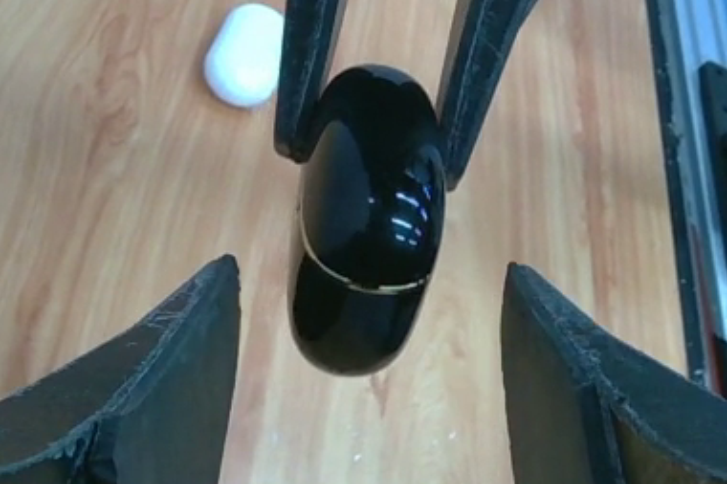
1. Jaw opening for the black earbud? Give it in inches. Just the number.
1
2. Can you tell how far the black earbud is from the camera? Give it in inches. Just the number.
5
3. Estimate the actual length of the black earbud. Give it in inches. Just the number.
2
